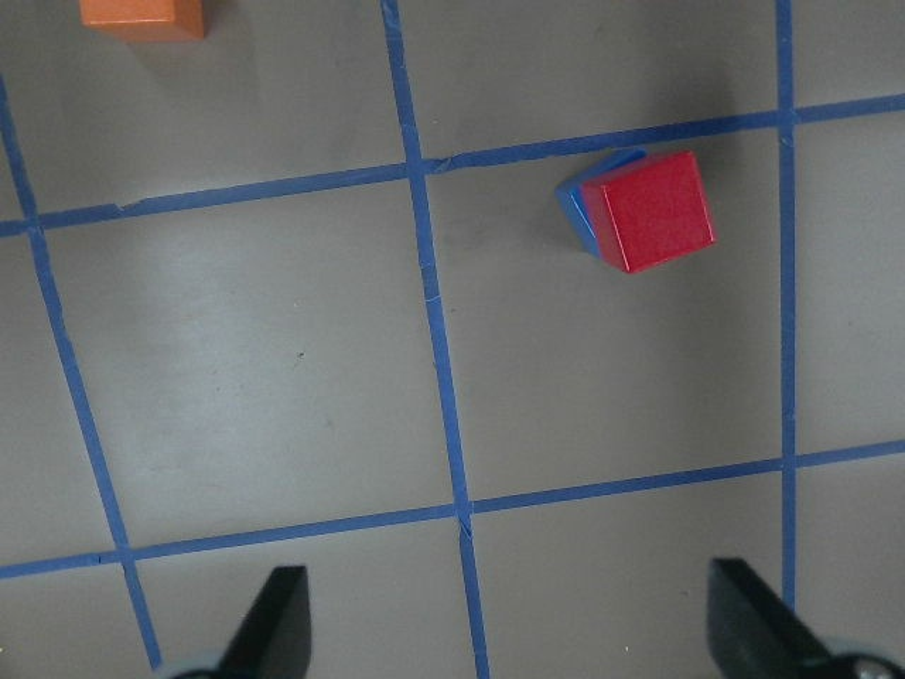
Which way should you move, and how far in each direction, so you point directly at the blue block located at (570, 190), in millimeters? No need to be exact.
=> Approximately 54 mm right and 119 mm up.
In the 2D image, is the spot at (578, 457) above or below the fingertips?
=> In the 2D image, the spot at (578, 457) is above the fingertips.
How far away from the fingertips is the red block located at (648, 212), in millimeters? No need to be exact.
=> 227 mm away.
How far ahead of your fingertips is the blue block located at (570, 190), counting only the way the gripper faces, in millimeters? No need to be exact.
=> Still 234 mm.
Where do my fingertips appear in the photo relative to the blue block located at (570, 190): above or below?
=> In the photo, the fingertips are below the blue block located at (570, 190).
